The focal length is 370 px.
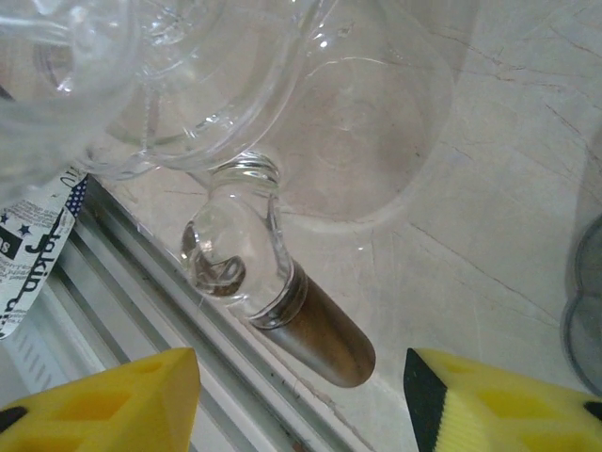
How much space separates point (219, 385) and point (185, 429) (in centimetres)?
12.8

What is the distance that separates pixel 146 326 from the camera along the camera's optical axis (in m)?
0.234

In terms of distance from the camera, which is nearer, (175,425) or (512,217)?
(175,425)

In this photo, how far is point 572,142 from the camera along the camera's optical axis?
143mm

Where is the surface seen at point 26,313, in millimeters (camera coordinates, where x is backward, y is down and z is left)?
(-291, 68, 215)

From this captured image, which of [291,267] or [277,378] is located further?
[277,378]

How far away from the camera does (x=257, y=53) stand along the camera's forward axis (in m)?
0.155

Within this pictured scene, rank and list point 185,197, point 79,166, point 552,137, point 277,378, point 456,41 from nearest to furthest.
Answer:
point 552,137
point 456,41
point 277,378
point 185,197
point 79,166

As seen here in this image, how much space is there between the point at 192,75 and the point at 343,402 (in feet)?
0.529

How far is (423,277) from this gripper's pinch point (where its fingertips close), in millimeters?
89

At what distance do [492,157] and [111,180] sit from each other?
0.799ft

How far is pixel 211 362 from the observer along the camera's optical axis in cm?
20.8

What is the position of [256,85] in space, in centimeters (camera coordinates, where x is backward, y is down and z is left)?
(-15.2, -5.9, 1.7)

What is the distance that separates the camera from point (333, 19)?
19.8 cm

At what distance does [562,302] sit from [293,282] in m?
0.114

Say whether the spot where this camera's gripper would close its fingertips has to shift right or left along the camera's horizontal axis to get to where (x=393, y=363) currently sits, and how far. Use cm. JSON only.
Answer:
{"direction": "right", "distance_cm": 4.2}

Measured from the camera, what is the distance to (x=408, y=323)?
0.163 m

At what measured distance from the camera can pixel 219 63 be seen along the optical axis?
0.517 ft

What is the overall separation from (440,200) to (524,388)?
0.343 feet

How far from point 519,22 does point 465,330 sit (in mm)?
133

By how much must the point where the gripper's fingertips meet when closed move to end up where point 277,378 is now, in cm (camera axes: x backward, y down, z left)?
(-9.6, 4.2, 1.2)

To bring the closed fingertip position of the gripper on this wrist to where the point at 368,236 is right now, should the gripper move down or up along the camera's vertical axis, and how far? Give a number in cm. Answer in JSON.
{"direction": "up", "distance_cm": 3.1}

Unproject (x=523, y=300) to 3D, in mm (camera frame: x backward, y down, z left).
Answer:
(-144, 29, -89)

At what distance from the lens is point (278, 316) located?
0.290ft

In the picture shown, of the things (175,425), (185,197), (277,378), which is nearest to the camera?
(175,425)

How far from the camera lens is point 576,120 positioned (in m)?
0.143

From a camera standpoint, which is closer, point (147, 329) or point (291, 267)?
point (291, 267)
